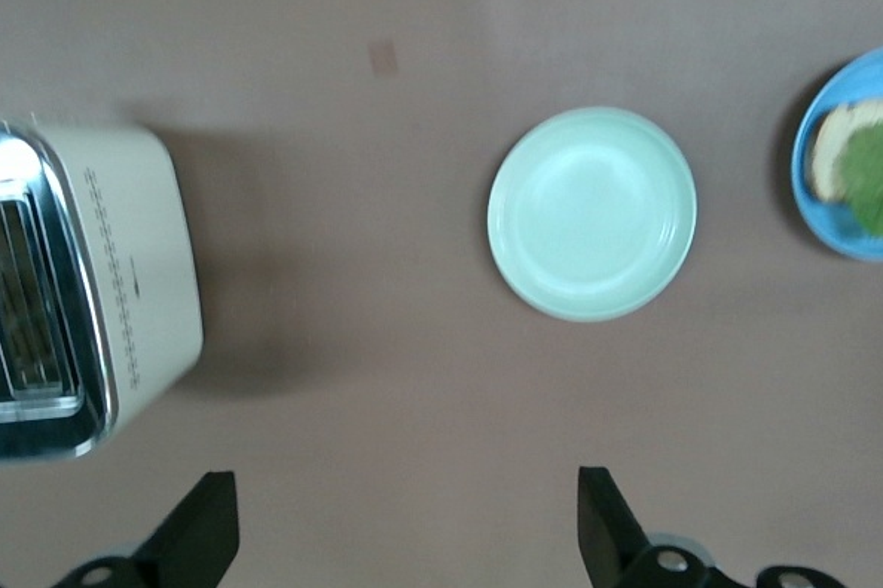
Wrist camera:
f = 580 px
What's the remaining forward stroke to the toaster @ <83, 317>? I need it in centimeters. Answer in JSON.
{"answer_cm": 23.9}
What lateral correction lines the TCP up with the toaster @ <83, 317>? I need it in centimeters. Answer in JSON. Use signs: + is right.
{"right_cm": -24.6}
